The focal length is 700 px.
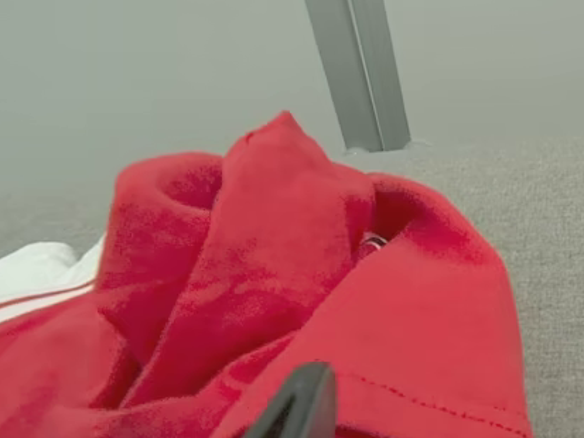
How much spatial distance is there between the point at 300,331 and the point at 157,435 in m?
0.035

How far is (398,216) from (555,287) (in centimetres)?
8.0

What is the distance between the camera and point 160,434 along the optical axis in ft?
0.443

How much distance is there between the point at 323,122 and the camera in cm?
76.2

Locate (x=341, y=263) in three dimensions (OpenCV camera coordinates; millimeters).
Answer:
(13, 11, 180)

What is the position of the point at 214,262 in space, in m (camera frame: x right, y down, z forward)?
(-0.016, 0.010, 0.158)

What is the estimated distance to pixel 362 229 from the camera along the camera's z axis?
202 millimetres

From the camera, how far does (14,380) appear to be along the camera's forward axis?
19.9cm

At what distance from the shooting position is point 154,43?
781 mm

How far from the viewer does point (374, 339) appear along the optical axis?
14.7 cm

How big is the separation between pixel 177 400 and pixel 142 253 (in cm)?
3.3

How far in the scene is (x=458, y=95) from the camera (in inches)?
27.56

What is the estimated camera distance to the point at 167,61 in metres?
0.786

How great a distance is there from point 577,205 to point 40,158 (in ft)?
2.424

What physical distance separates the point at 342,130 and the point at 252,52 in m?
0.115

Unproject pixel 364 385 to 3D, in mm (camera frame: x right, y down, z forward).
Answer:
(14, 32, 134)

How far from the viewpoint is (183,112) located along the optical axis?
2.658 feet

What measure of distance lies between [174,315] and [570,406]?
0.388 feet
